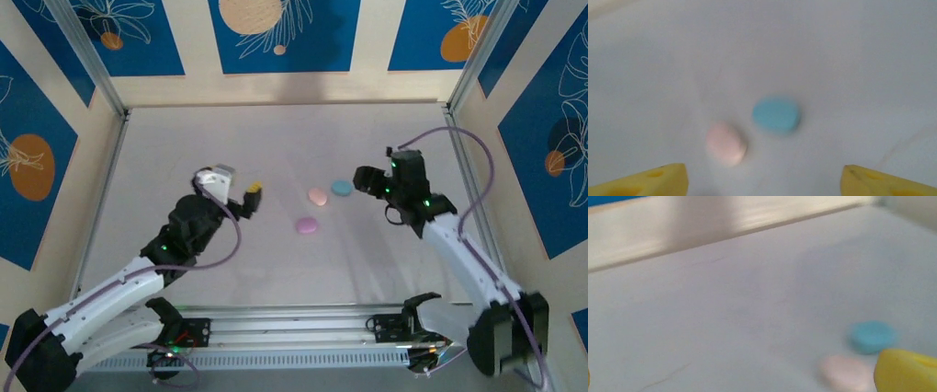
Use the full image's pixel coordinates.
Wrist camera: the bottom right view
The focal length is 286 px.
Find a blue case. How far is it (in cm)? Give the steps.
Location: (872, 335)
Opposite edges: (850, 341), (895, 333)
Size in the image = √((895 - 850)² + (341 - 333)²) = 46 px
Actual size ≈ 6.4 cm
Distance = focal length · actual size / size in the image = 286 · 6.4 / 46 = 39.8 cm
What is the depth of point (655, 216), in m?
0.579
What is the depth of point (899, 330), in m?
0.423
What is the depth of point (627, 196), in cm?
53.6
